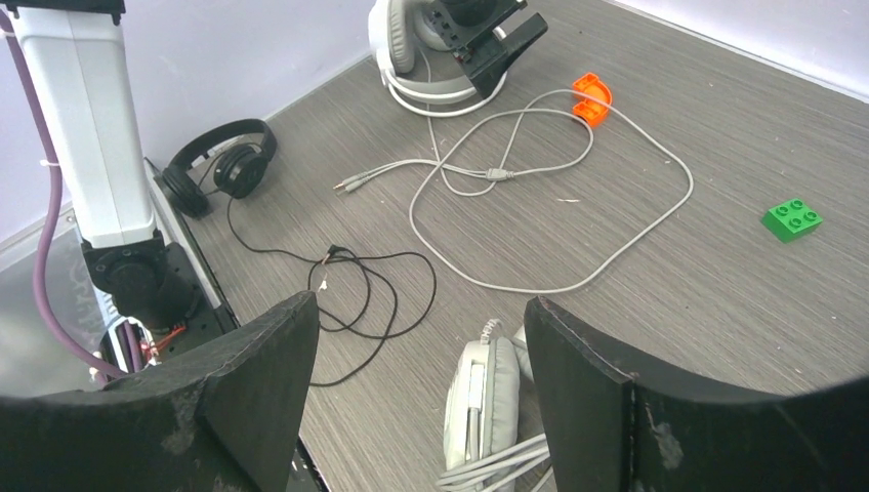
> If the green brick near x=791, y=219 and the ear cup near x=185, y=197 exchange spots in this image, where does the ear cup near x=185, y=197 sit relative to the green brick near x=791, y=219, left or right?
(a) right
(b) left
a
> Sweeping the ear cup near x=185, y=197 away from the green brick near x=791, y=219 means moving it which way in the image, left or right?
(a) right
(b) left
b
